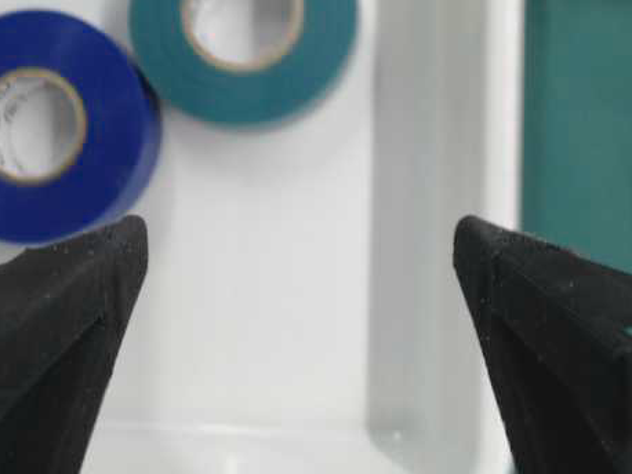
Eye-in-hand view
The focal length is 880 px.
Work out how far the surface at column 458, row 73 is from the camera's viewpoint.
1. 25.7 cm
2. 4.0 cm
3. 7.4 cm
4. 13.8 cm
1.
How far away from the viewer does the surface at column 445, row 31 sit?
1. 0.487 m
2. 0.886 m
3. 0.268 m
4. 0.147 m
3.
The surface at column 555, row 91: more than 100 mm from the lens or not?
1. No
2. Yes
2.
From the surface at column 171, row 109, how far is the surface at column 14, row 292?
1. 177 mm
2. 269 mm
1.
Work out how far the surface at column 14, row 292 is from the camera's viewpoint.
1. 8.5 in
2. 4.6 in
2.
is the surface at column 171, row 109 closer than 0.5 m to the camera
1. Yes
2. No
1.
